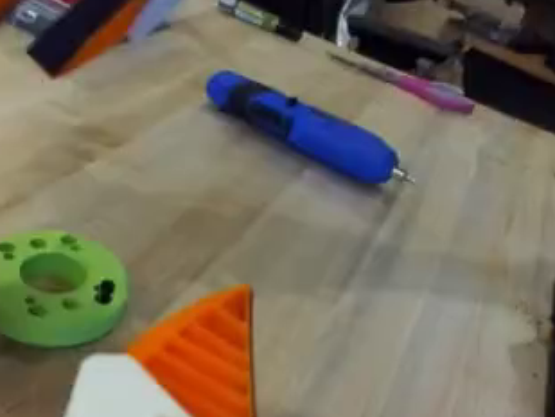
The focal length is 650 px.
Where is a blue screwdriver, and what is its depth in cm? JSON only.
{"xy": [347, 148], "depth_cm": 60.3}
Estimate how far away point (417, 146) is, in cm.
74.1
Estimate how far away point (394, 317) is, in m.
0.474
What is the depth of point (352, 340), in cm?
44.1
